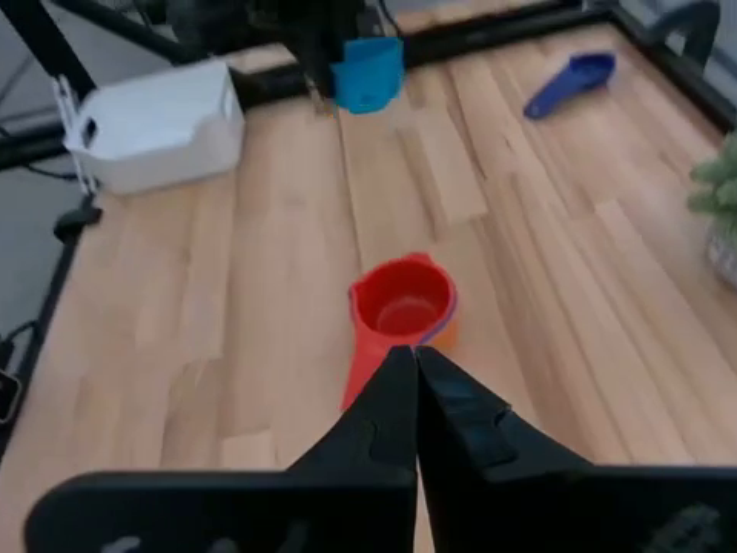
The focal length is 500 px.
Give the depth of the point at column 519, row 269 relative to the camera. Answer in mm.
Maybe 450 mm.
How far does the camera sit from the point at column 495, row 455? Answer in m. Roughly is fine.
Maybe 0.06 m.
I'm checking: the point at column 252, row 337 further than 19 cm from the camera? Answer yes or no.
yes
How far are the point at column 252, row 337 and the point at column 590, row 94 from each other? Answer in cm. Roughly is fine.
48 cm
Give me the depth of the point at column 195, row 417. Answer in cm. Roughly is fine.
The camera is 42 cm from the point at column 195, row 417.
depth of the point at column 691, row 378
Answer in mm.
The point at column 691, row 378 sits about 360 mm away.
